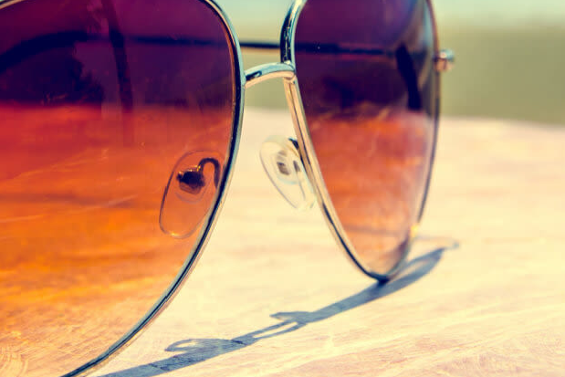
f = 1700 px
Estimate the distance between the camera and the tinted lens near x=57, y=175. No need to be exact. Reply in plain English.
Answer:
Depth: 21 centimeters.
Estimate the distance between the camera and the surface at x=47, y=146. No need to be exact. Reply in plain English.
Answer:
Depth: 21 centimeters.
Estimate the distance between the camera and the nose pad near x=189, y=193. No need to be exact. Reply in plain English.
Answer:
Depth: 23 centimeters.
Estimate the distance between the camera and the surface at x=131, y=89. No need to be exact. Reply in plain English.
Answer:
Depth: 22 centimeters.
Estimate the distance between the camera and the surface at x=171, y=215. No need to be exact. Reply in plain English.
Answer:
Depth: 23 centimeters.
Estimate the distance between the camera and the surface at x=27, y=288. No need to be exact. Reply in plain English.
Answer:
Depth: 21 centimeters.
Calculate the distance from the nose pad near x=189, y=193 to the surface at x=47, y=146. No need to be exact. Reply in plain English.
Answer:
approx 3 centimeters
